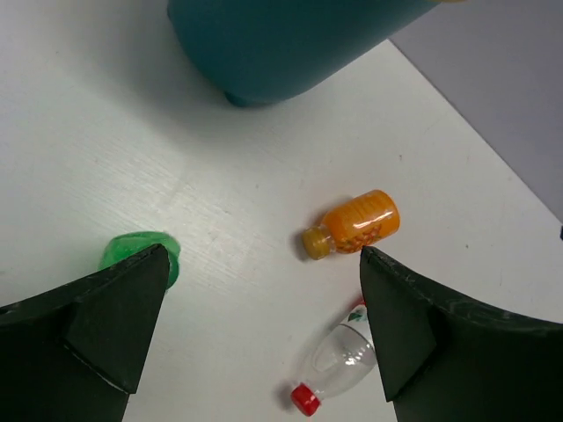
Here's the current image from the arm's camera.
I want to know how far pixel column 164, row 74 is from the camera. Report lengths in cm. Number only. 39.1
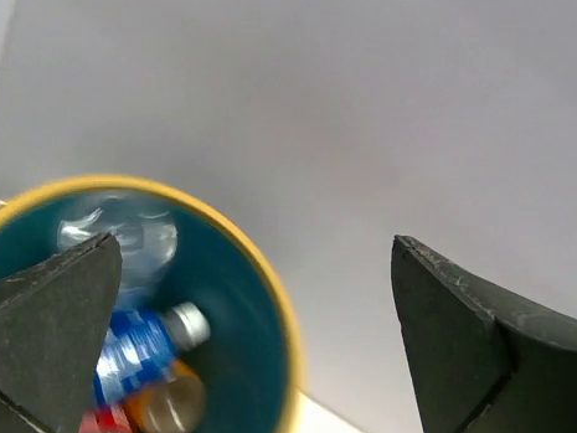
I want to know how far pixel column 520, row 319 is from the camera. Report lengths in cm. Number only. 8.4
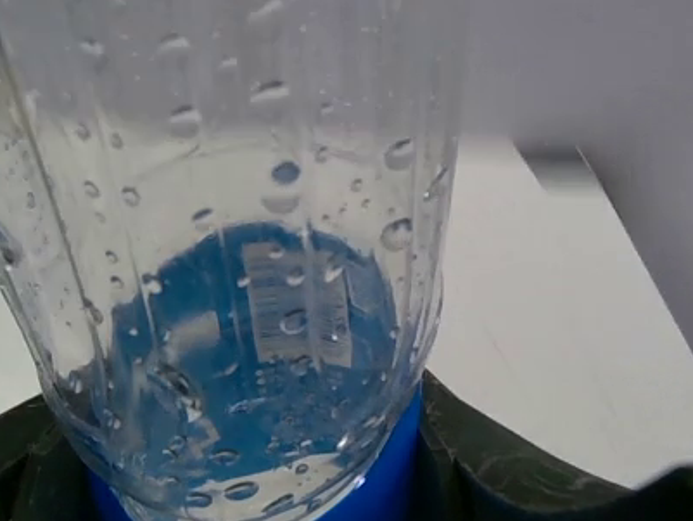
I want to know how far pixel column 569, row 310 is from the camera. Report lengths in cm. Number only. 72.7
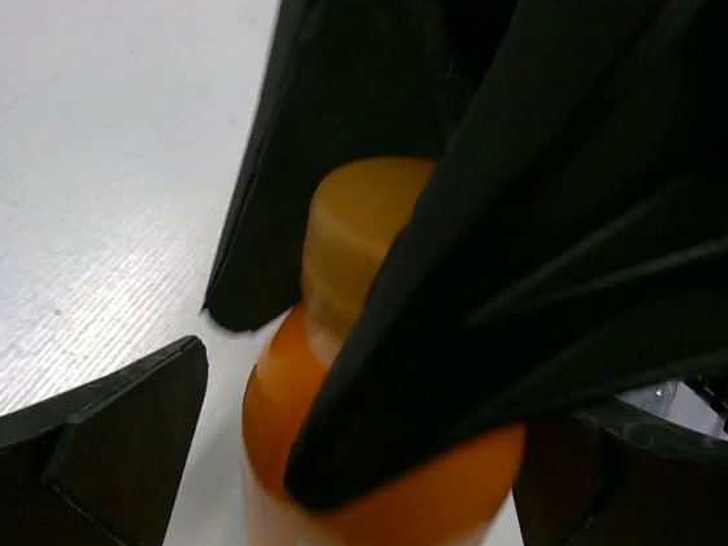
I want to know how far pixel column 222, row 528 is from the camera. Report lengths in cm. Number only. 24.6
